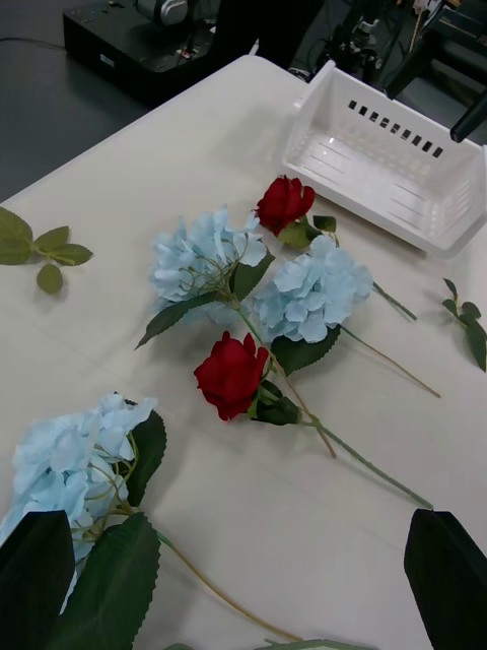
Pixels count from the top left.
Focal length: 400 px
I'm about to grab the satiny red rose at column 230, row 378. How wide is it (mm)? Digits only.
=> 59
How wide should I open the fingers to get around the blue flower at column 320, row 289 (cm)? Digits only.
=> 9.5
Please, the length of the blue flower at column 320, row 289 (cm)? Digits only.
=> 14.9
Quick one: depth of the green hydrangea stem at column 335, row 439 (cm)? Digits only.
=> 46.2
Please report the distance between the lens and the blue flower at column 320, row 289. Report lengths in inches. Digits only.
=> 18.7
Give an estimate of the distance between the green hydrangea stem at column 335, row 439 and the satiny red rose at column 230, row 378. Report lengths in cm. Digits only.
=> 15.5
